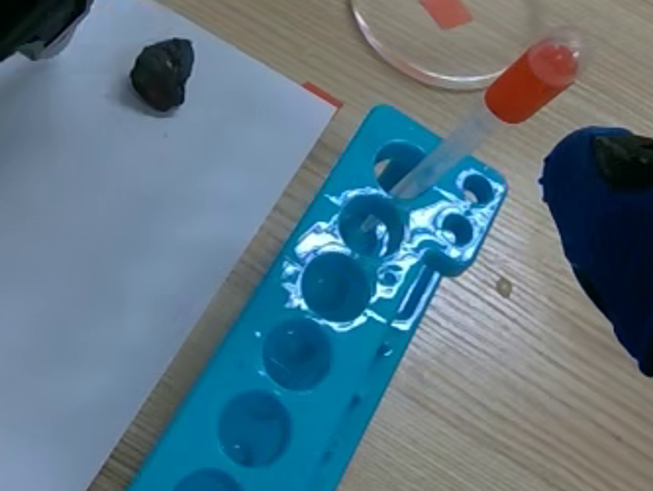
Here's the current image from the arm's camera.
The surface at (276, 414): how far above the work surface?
It's 71 mm up.
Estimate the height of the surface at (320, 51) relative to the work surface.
Its height is 0 mm.
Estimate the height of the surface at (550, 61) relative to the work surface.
It's 157 mm up.
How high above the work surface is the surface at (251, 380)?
It's 73 mm up.
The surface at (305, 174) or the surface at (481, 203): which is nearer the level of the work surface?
The surface at (305, 174) is lower.
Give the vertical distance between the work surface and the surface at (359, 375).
Its height is 71 mm.
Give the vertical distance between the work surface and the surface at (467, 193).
It's 67 mm up.
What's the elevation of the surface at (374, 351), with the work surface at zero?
Its height is 71 mm.
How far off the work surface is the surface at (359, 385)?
Its height is 70 mm.
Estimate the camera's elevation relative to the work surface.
The camera is at 278 mm.
